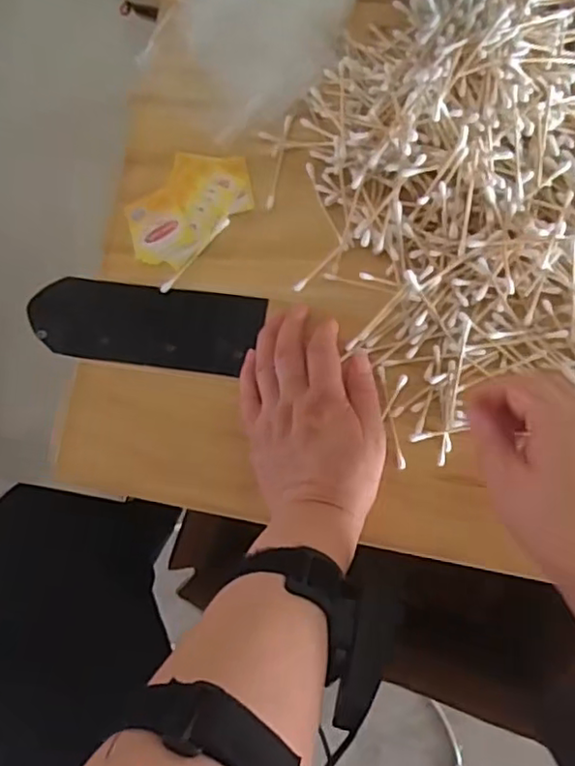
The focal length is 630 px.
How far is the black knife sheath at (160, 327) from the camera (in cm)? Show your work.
Opposite edges: (27, 311), (256, 339)
Actual span ~ 17.5 cm
Span in the image = sqrt((256 - 27)**2 + (339 - 311)**2) = 231 px
Depth = focal length * actual span / span in the image = 630 * 17.5 / 231 = 47.7 cm
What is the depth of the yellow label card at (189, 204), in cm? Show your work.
Opposite edges: (133, 249), (243, 158)
Actual span ~ 10.9 cm
Span in the image = sqrt((243 - 133)**2 + (249 - 158)**2) = 143 px
Depth = focal length * actual span / span in the image = 630 * 10.9 / 143 = 48.0 cm
